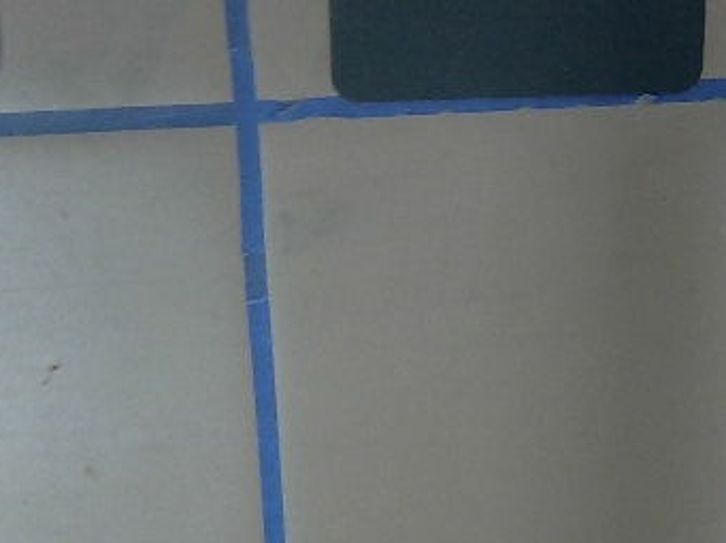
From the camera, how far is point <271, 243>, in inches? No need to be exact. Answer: 18 in
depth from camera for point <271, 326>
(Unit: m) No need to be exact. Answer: 0.46 m
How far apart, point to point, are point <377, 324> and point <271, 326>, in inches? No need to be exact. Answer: 2 in
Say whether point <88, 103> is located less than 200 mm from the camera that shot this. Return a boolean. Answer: false
